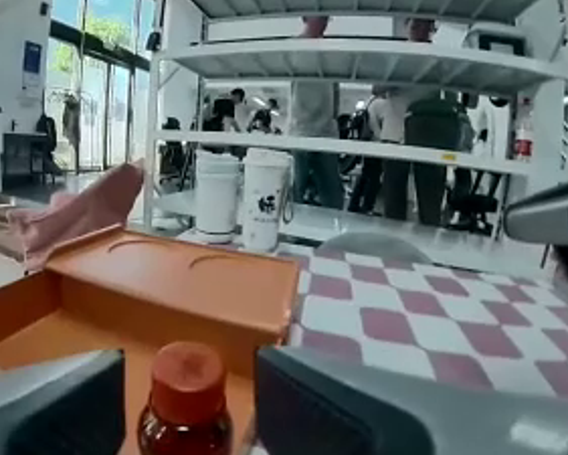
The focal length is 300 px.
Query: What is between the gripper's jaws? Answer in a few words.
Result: A bottle with a red cap
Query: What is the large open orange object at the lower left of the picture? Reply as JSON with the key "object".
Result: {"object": "box"}
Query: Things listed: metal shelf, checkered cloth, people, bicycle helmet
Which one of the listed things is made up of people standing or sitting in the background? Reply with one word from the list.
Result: people
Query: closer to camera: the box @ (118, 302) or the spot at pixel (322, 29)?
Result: The box @ (118, 302)
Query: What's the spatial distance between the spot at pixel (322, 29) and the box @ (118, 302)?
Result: 2.16 meters
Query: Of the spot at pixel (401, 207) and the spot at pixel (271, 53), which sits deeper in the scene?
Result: The spot at pixel (401, 207)
